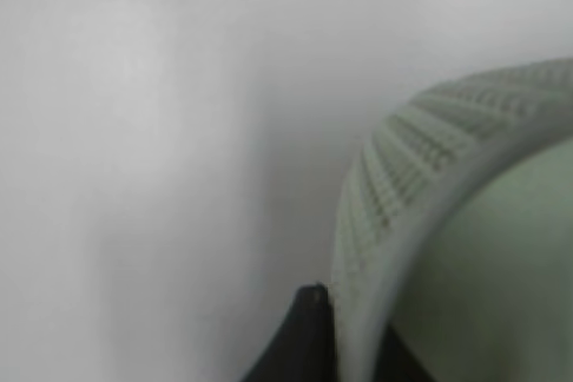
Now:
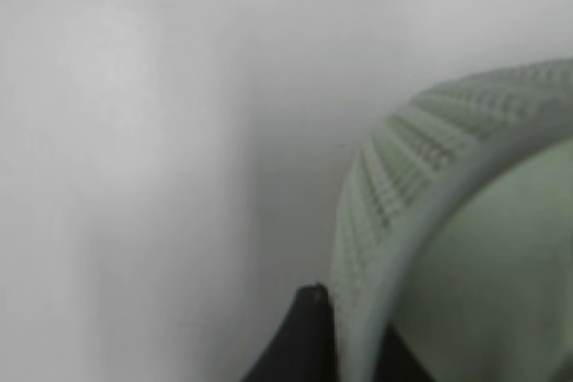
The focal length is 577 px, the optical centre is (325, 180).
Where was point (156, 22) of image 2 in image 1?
[174, 19]
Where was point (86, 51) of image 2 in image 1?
[106, 48]
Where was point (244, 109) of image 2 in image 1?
[263, 104]
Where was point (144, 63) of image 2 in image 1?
[163, 59]
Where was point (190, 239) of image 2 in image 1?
[210, 235]
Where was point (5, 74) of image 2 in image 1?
[26, 73]
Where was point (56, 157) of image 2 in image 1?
[77, 154]
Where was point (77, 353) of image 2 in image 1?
[100, 348]
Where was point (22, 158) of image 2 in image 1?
[45, 156]
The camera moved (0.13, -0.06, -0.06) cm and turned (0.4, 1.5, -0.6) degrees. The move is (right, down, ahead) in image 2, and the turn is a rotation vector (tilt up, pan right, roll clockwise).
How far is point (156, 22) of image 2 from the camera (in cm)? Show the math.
Match in image 1: (174, 19)
Lens distortion: small
Corrected for the turn = (174, 19) rotated by (-0.4, -1.5, 0.6) degrees = (160, 21)
Shift in x = 160 - 156 = 4 px, too small to triangulate
Estimated depth ≈ 17.6 cm
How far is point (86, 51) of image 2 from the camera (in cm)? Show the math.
Match in image 1: (106, 48)
Lens distortion: small
Corrected for the turn = (106, 48) rotated by (-0.4, -1.5, 0.6) degrees = (90, 49)
Shift in x = 90 - 86 = 4 px, too small to triangulate
Estimated depth ≈ 17.6 cm
